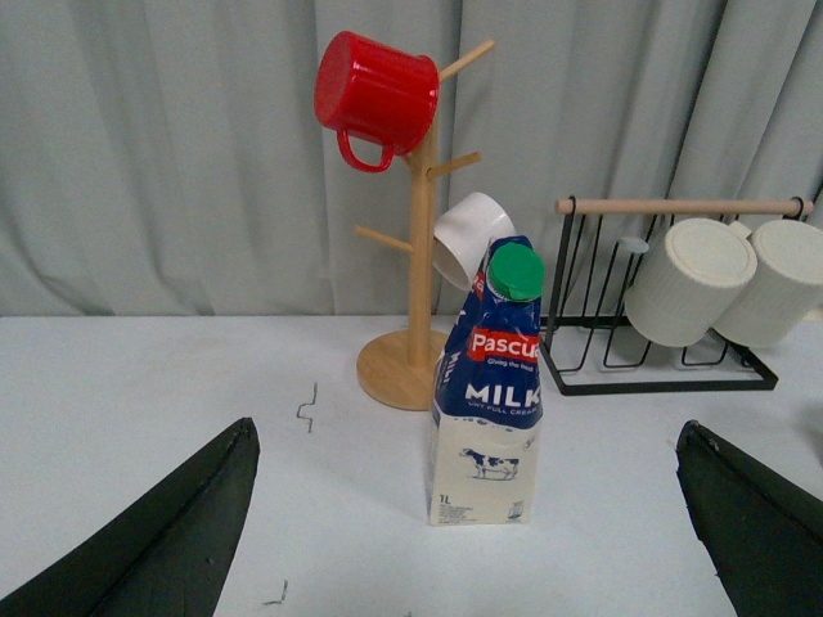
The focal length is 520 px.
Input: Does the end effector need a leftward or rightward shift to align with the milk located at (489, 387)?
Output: right
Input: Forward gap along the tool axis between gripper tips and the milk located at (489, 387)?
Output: 157 mm
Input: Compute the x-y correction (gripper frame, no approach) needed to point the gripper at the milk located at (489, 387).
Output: right by 36 mm and down by 113 mm
